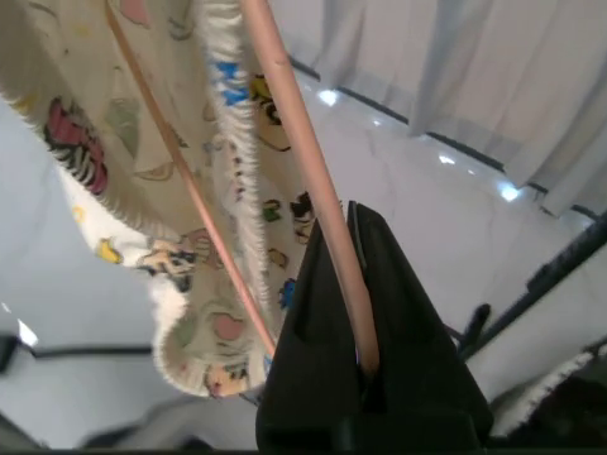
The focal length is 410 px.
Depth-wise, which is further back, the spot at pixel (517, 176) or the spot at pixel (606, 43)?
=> The spot at pixel (517, 176).
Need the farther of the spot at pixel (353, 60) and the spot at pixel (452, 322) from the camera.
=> The spot at pixel (353, 60).
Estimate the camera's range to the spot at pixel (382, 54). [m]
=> Approximately 1.46 metres.
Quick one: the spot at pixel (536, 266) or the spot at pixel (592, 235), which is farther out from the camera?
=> The spot at pixel (536, 266).
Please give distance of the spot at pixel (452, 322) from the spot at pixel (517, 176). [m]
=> Approximately 0.58 metres.
